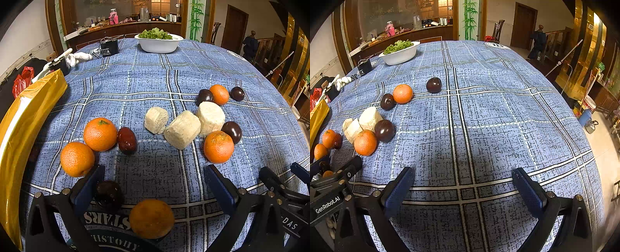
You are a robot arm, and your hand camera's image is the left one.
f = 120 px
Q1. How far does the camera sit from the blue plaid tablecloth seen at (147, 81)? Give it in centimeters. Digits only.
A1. 19.8

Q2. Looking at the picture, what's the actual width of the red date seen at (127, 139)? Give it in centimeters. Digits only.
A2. 1.9

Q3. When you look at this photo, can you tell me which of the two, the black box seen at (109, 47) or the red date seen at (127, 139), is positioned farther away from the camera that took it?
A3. black box

